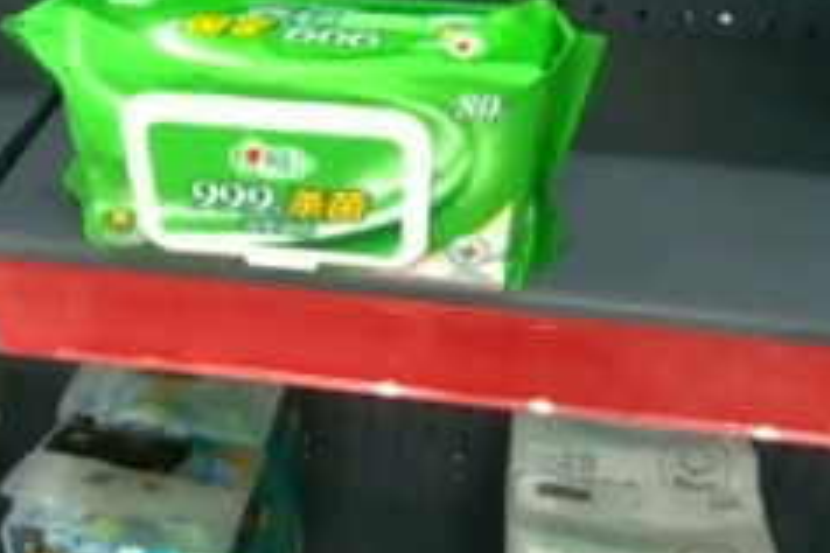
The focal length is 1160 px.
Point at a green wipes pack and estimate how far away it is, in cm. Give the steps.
Pixel: (309, 127)
Endpoints: (70, 121), (567, 145)
Size in the image = √((567 - 70)² + (145 - 121)²) = 498 px
True size ≈ 18.8 cm
Distance from the camera = focal length × true size / size in the image = 1160 × 18.8 / 498 = 43.8 cm
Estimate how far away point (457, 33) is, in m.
0.417
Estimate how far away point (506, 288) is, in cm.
46.6
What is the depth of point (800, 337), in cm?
45.5
